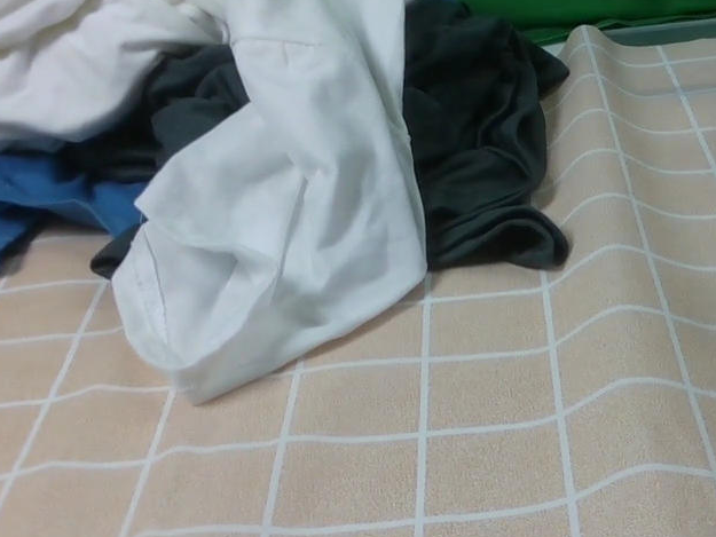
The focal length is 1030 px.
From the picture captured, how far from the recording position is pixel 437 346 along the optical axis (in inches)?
15.19

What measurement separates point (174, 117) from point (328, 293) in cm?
12.7

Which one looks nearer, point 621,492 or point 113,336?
point 621,492

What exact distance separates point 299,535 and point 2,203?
0.26 metres

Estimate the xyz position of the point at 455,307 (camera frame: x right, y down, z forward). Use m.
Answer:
(0.038, 0.015, 0.404)

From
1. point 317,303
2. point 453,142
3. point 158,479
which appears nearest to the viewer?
point 158,479

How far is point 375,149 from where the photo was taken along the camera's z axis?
431 mm

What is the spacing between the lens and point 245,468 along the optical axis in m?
0.35

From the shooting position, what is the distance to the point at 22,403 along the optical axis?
1.315 ft

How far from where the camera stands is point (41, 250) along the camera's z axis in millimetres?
497

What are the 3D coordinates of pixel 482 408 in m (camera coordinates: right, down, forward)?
(0.043, 0.048, 0.352)

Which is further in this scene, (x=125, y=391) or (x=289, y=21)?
(x=289, y=21)

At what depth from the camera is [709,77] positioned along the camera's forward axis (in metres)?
0.53

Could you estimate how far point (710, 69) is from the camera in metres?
0.54

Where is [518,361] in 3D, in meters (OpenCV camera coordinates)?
(0.058, 0.034, 0.369)

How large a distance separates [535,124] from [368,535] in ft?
0.82

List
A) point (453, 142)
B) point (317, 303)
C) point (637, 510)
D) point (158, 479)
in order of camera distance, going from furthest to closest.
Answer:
point (453, 142) > point (317, 303) > point (158, 479) > point (637, 510)

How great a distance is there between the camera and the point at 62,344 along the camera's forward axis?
0.43 meters

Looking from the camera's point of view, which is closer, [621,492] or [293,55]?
[621,492]

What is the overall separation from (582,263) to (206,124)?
0.18 m

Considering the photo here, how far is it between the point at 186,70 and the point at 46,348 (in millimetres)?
148

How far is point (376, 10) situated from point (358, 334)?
0.16 m

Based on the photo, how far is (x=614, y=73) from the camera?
537mm
